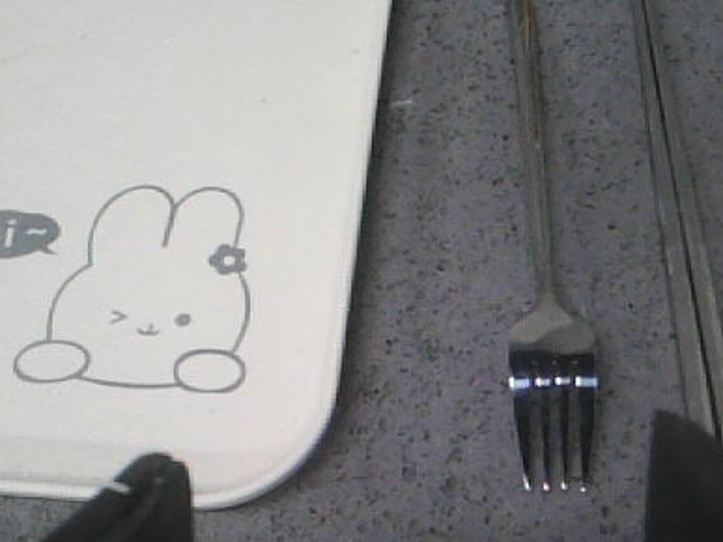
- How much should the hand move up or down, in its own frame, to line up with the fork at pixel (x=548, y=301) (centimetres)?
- down by 3.5 centimeters
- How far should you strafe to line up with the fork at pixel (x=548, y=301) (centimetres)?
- right by 3.7 centimeters
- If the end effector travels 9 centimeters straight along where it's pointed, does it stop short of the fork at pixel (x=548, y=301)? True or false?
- true
